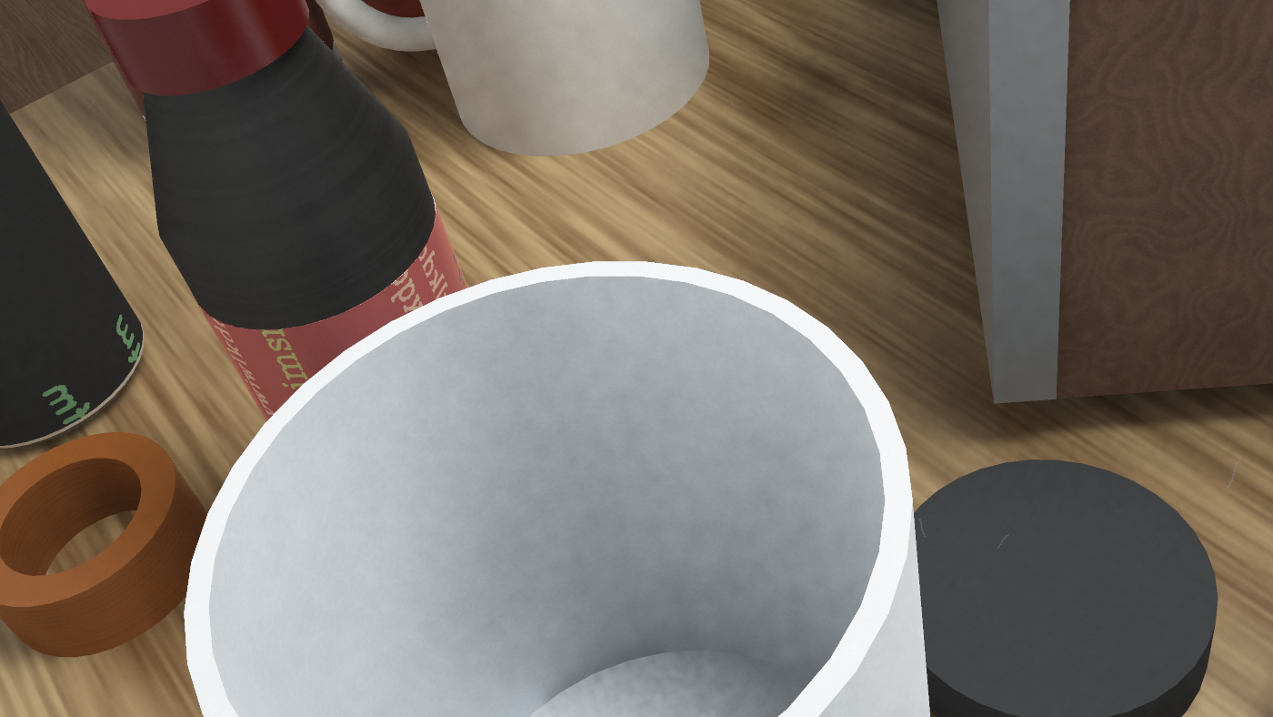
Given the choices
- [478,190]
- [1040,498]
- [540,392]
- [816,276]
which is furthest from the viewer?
[478,190]

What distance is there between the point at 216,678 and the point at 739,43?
296mm

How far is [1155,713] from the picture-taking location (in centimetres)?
22.0

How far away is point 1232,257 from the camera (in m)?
0.239

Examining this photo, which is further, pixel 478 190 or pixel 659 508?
pixel 478 190

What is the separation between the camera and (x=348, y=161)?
213 mm

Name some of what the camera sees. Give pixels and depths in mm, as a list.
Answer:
- cap (1061, 595): 233 mm

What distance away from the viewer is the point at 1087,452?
0.272m

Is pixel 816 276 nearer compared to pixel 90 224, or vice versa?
pixel 816 276

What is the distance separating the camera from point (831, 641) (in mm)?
226

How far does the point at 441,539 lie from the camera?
211 mm

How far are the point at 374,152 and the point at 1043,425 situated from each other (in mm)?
149

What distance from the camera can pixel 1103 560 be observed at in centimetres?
23.6

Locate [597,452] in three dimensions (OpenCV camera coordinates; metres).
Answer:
(-0.006, 0.015, 0.213)

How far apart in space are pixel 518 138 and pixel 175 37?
7.57 inches

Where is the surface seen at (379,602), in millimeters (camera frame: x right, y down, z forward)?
(-39, 37, 204)

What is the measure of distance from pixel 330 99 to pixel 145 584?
0.414 ft

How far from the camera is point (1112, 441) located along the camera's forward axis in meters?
0.272
